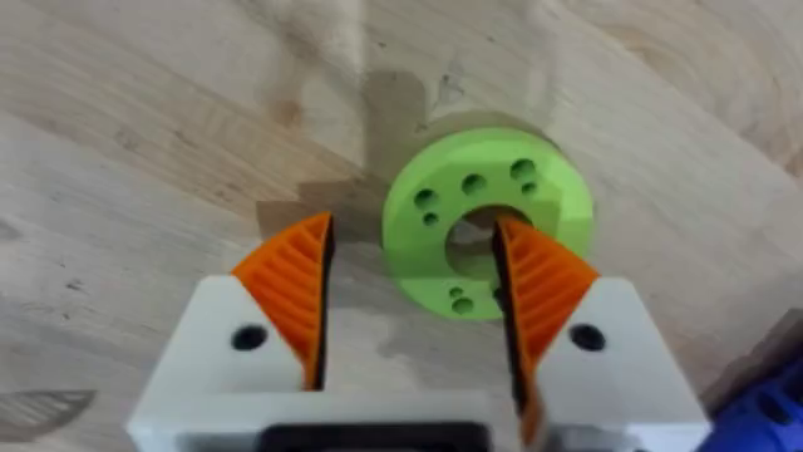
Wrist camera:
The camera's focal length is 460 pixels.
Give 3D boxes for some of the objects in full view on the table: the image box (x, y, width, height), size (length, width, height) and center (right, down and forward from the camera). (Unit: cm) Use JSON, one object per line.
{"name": "green ring", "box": [383, 128, 210, 192], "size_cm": [8.6, 8.0, 2.0], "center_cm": [3.2, -0.2, 19.7]}

